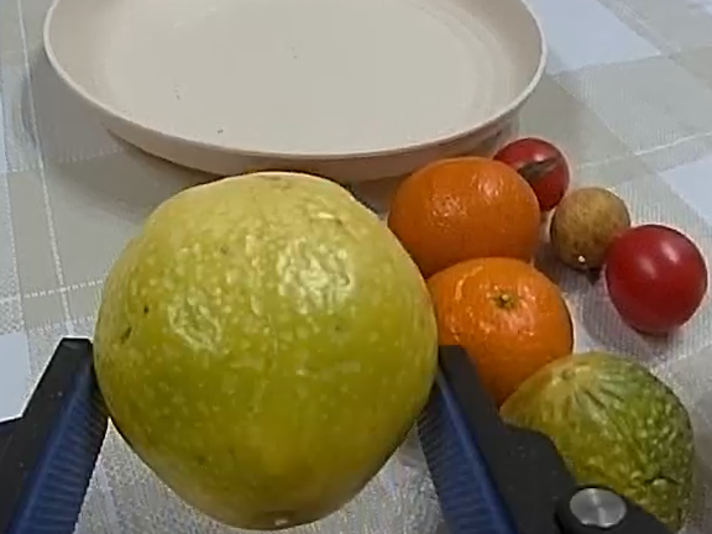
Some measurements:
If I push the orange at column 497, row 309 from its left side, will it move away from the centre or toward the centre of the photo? away from the centre
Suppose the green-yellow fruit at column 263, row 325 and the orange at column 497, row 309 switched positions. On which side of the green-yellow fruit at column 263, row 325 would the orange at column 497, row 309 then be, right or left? left
